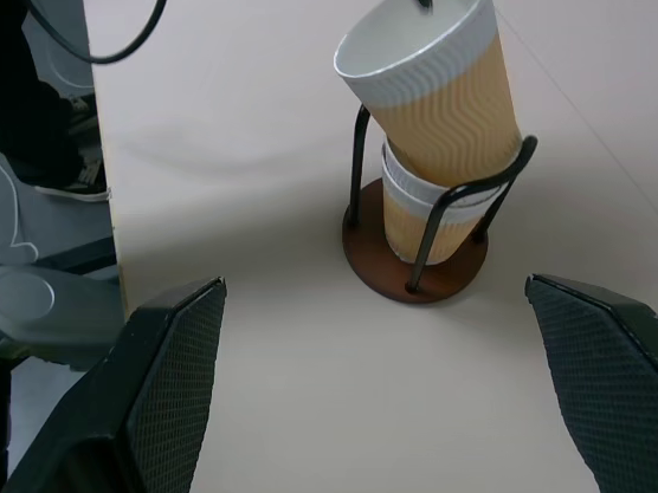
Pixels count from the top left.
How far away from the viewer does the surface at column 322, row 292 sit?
About 325 mm
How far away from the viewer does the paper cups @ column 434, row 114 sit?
About 198 mm
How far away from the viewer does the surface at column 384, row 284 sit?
About 319 mm
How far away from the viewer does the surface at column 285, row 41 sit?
About 431 mm
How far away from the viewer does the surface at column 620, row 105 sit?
About 397 mm
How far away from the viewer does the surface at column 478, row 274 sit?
About 327 mm
